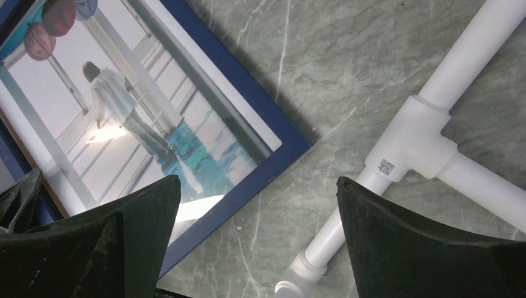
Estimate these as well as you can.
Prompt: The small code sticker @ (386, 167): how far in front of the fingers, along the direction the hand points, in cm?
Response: 4.6

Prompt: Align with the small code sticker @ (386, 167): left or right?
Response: right

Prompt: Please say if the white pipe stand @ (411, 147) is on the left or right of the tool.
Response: right

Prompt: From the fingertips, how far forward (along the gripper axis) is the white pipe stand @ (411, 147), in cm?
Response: 5.2

